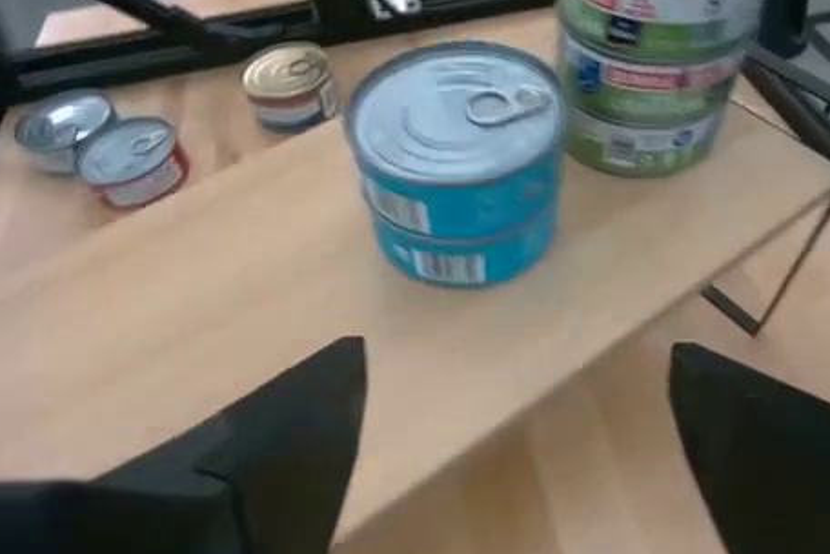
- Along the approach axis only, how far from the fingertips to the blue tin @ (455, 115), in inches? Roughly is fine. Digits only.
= 5
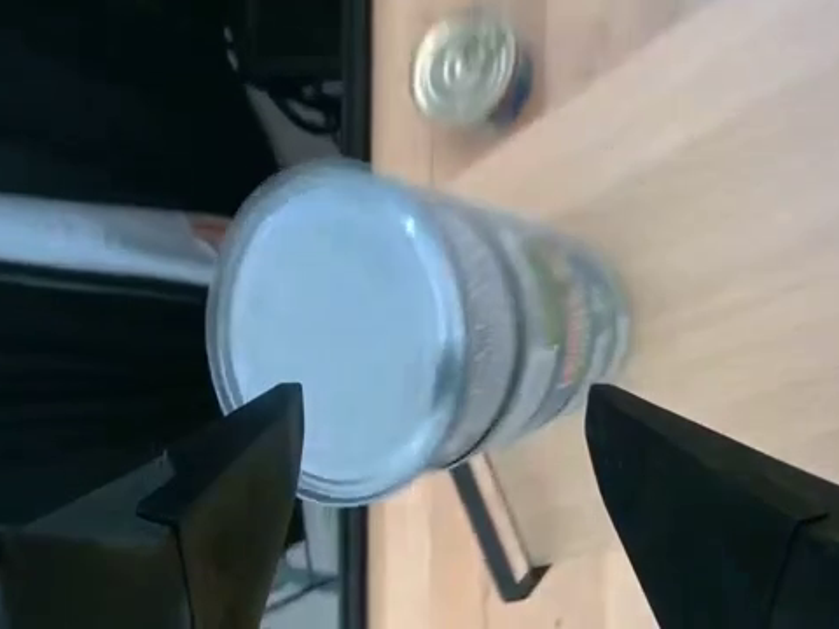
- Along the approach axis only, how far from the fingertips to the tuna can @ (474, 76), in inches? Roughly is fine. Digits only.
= 13
